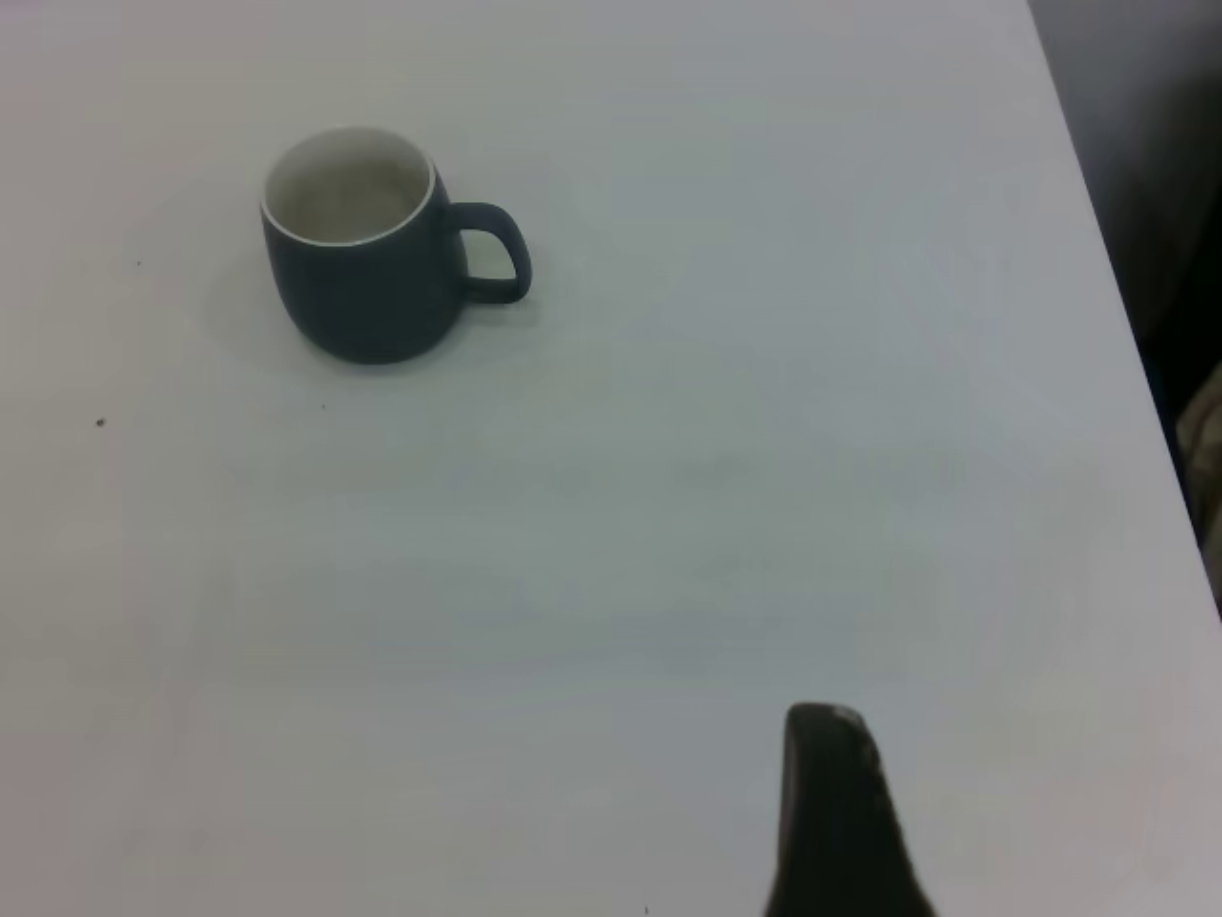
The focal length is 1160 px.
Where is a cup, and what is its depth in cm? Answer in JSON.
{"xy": [396, 239], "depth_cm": 53.3}
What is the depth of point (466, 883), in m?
0.450
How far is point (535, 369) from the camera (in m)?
0.588
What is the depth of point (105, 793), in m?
0.473
